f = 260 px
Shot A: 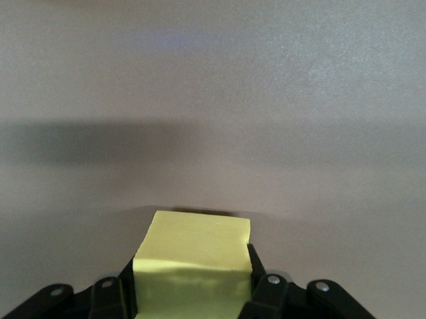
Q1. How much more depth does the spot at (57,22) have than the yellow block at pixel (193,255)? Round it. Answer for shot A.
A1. I'd say 0.03 m.

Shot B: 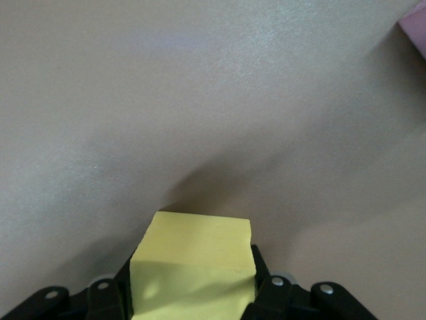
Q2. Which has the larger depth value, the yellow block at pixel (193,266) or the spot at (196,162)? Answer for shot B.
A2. The spot at (196,162) lies farther out.

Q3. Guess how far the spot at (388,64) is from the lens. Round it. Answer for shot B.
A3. Maybe 0.16 m.

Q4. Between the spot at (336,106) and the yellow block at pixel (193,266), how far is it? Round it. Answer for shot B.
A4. That's roughly 0.13 m.

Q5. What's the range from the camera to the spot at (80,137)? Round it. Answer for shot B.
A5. It's about 0.17 m away.

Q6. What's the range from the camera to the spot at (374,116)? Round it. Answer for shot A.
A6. 0.18 m, roughly.

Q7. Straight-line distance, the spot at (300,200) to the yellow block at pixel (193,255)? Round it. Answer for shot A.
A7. Close to 0.10 m.

